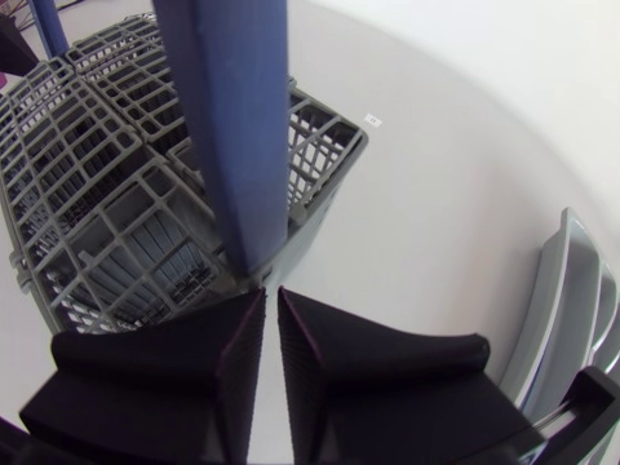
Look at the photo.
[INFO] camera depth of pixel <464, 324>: 22.4 cm
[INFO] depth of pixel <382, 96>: 34.0 cm
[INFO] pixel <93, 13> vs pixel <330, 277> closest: pixel <330, 277>
